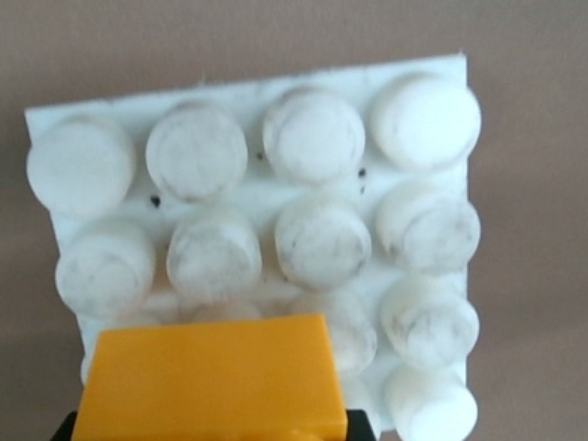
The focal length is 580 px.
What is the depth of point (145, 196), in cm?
16.2
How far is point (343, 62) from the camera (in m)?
0.164
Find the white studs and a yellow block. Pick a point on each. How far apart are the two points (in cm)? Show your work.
White studs: pixel (196, 150), depth ~ 14.5 cm
Yellow block: pixel (211, 426), depth ~ 13.0 cm
Offset across the image ~ 6.4 cm
Depth offset = 14.5 - 13.0 = 1.5 cm
Total distance = sqrt(offset across the image**2 + depth offset**2) = sqrt(6.4**2 + 1.5**2) = 6.6 cm
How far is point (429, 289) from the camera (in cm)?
16.4
